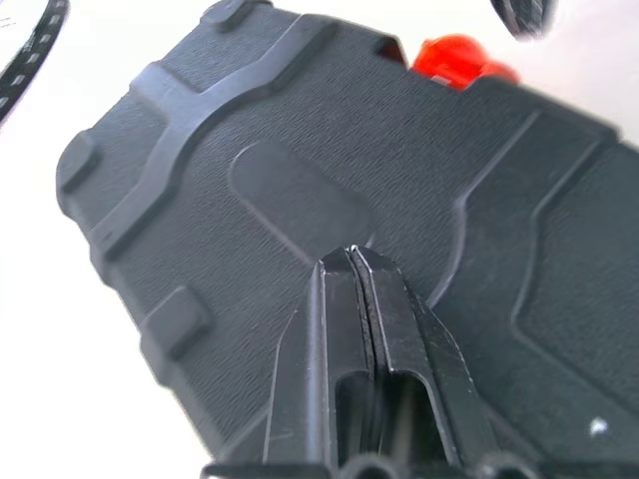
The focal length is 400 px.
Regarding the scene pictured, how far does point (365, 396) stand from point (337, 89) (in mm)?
108

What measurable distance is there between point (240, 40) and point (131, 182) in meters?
0.07

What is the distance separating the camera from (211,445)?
4.04 inches

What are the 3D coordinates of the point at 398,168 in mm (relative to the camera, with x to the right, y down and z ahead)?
(23, -22, 116)

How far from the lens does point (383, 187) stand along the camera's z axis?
115mm

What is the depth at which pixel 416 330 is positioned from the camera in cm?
6.5

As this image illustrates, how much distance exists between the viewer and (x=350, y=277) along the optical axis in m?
0.07

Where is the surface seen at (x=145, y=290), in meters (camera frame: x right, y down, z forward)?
(-0.057, 0.016, 0.128)

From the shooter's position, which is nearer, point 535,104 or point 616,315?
point 616,315

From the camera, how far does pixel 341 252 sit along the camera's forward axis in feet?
0.30

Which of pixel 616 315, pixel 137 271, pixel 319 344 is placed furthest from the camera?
pixel 137 271

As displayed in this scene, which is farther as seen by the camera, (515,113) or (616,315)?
(515,113)

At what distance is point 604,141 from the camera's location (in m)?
0.10

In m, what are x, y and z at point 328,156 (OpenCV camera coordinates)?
(0.003, -0.027, 0.125)

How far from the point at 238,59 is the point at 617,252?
0.14 m

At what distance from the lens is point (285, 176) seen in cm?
12.7

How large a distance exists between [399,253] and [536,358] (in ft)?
0.13

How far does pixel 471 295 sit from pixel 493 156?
41 mm

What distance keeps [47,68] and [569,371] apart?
410 mm

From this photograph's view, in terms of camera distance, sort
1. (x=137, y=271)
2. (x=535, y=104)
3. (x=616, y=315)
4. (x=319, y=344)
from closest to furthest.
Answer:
(x=319, y=344)
(x=616, y=315)
(x=535, y=104)
(x=137, y=271)

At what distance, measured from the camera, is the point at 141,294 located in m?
0.13

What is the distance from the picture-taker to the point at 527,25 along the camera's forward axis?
12.1 cm

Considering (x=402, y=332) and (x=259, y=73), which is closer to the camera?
(x=402, y=332)
